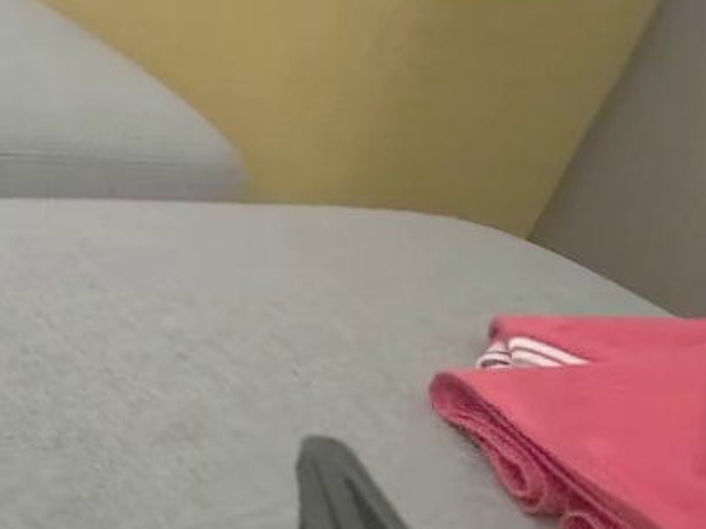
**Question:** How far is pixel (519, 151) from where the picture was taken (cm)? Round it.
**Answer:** Approx. 83cm

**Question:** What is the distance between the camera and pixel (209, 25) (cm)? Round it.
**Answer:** Approx. 80cm

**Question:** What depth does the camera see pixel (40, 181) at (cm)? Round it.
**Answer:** Approx. 52cm

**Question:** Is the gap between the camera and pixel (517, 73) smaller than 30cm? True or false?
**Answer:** False

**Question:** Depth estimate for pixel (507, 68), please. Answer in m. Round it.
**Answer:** Approx. 0.75m

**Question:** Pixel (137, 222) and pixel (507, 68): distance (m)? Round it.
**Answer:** Approx. 0.45m

